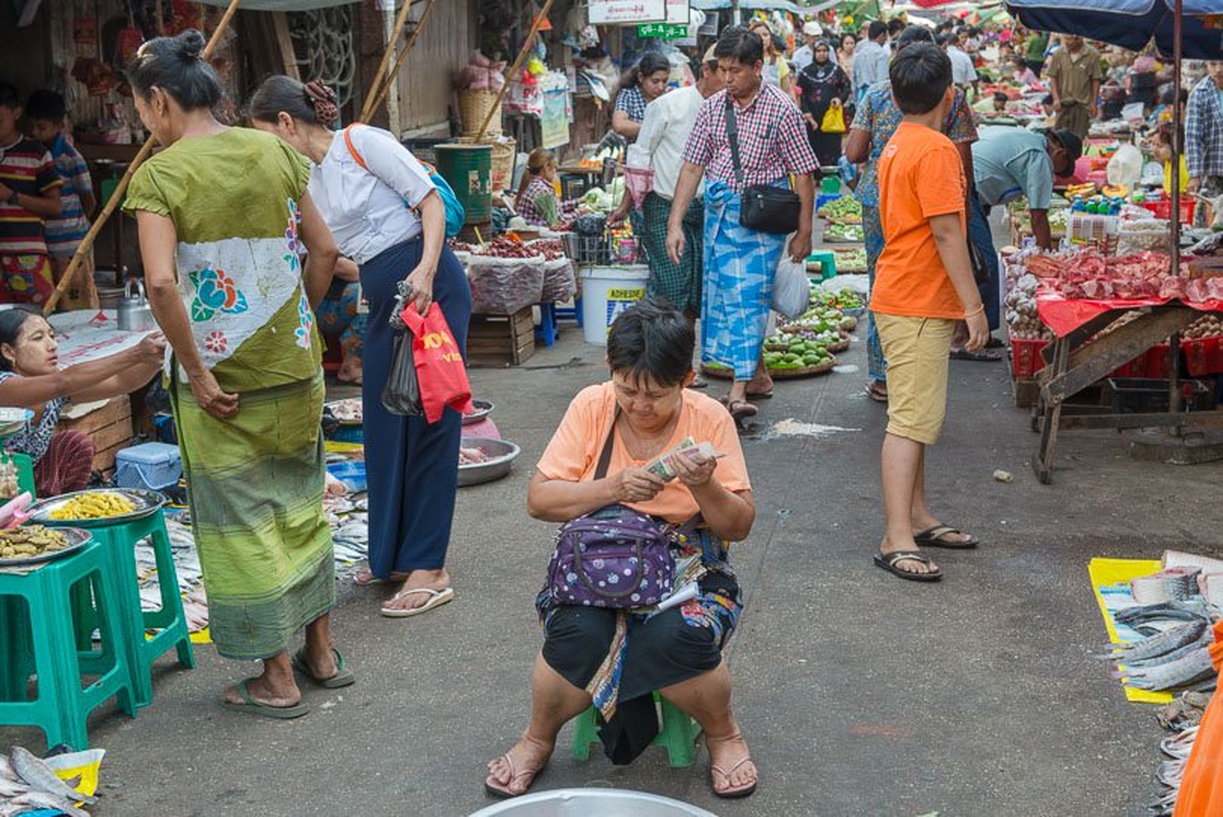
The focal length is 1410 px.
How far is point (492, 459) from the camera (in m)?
6.734
